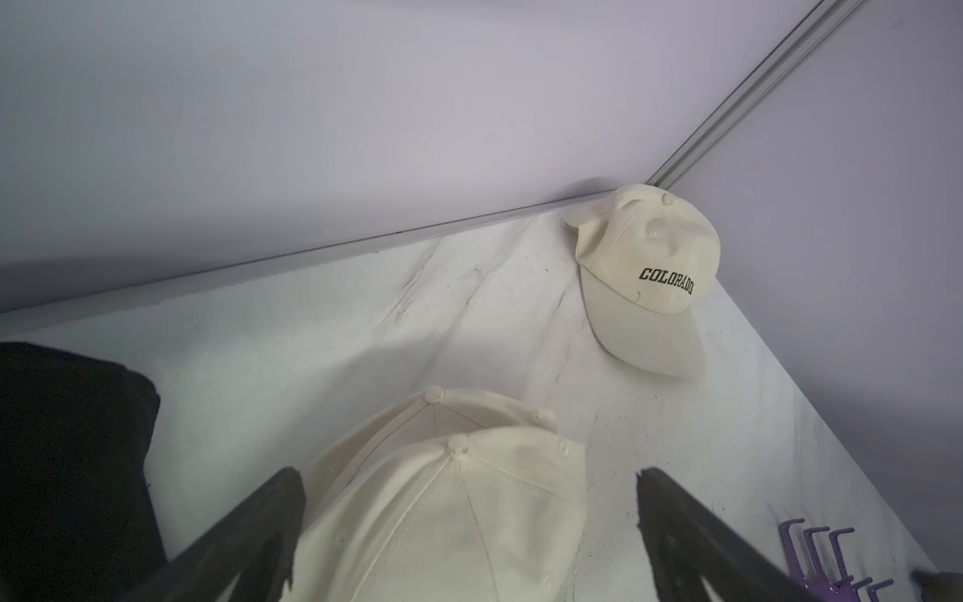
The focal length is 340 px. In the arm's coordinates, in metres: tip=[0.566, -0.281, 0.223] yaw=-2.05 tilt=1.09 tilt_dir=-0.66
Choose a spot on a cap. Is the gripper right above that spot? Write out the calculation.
Cap: at (647, 247)
Spot straight below the gripper: (411, 511)
Gap right in the image ≈ 0.255 m
Gap up in the image ≈ 0.252 m
Image right, in the arm's axes = (cos(yaw), sin(yaw)) = (cos(-2.05), sin(-2.05)) = (-0.461, -0.887)
Image up, in the arm's axes = (-sin(yaw), cos(yaw)) = (0.887, -0.461)
Move = gap right × image right + gap up × image up = 0.255 × (-0.461, -0.887) + 0.252 × (0.887, -0.461) = (0.106, -0.342) m
Goal = tip + move = (0.566, -0.281) + (0.106, -0.342) = (0.672, -0.623) m
Length of the move = √(0.106² + (-0.342)²) = 0.358 m
Lined up (within 0.02 m)? 0.358 ≥ 0.02, so no
